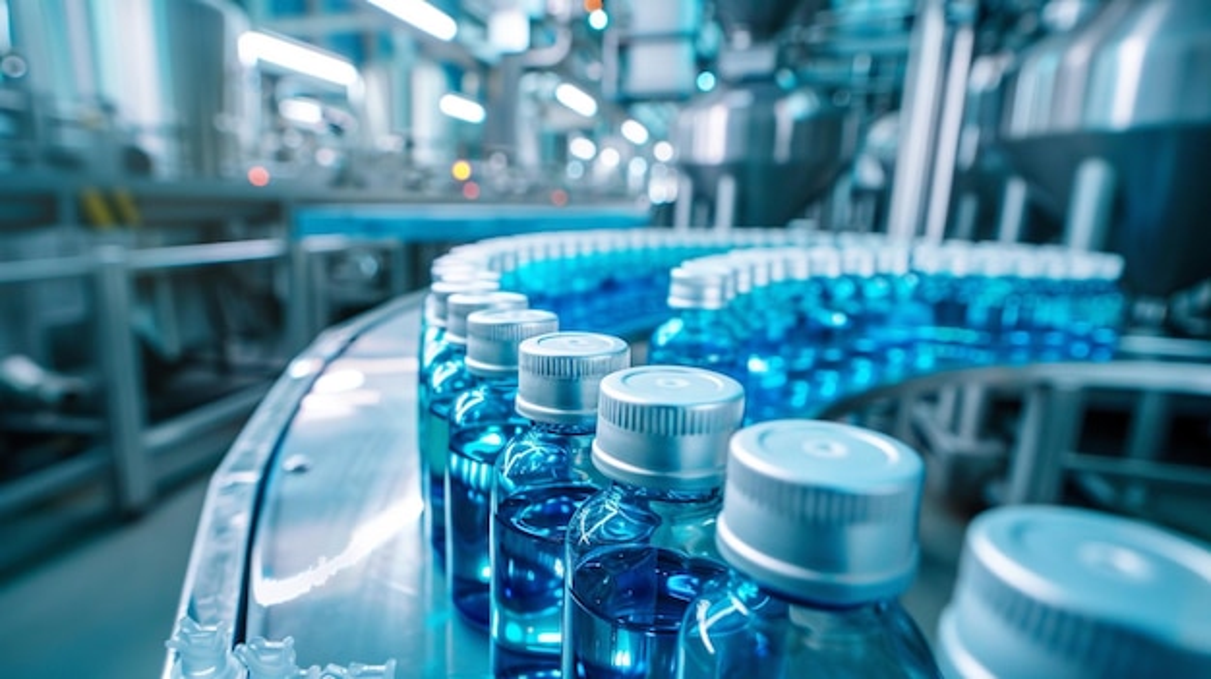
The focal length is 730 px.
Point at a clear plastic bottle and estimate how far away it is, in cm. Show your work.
Pixel: (484, 445)
Opposite edges: (461, 612), (503, 310)
Span in the image = sqrt((503 - 461)^2 + (612 - 310)^2) = 305 px
Real span ≈ 11.5 cm
Depth = focal length * real span / span in the image = 730 * 11.5 / 305 = 27.5 cm
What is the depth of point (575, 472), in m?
0.25
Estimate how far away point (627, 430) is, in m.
0.20
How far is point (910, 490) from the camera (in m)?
0.17
